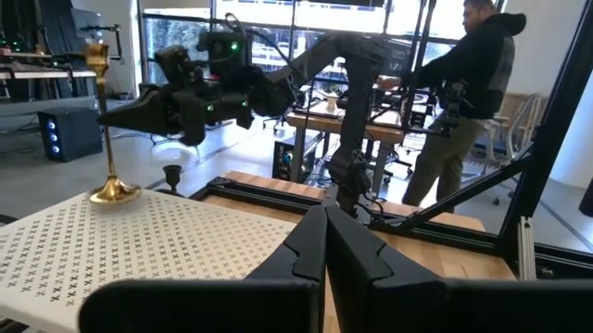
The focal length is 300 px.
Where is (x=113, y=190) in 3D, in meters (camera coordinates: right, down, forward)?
(-0.261, 0.029, 0.421)

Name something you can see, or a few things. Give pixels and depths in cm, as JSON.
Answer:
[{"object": "person", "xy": [473, 83], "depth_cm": 182.2}]

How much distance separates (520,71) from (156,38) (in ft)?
17.28

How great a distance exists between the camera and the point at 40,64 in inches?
138.61

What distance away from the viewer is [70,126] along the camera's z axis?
333.5 cm

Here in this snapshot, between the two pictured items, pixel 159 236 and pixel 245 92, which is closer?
pixel 159 236

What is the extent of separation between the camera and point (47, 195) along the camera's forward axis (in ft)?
8.49

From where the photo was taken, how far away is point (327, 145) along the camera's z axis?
327.9 cm

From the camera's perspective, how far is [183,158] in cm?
363.2

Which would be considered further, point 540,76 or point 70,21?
point 70,21

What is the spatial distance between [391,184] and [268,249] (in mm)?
3144

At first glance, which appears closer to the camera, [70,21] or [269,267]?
[269,267]

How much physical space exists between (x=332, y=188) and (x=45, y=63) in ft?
14.32

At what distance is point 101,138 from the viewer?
143.61 inches

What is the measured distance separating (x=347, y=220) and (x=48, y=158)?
4334 mm

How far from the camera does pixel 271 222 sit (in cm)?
43.0

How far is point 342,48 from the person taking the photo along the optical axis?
59.0 cm

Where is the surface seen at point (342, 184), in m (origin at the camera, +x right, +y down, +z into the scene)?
(0.105, 0.037, 0.723)
